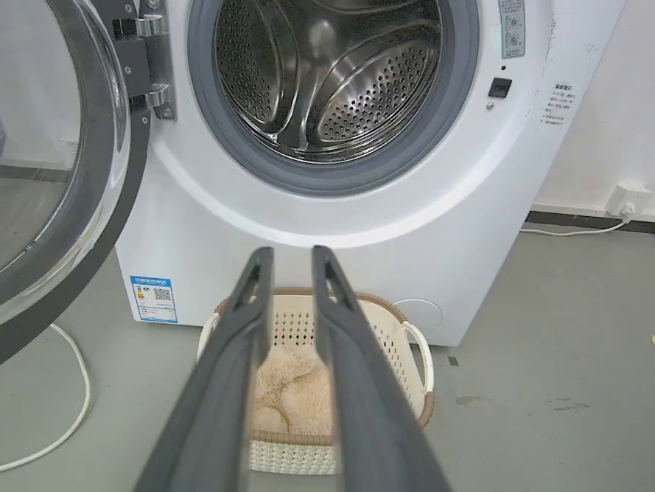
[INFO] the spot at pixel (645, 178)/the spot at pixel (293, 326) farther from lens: spot at pixel (645, 178)
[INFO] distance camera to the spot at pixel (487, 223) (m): 0.53
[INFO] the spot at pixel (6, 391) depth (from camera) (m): 0.53
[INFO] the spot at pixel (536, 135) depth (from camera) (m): 0.45
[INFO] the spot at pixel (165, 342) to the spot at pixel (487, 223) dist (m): 0.58
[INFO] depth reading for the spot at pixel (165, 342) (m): 0.65
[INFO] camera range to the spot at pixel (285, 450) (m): 0.42
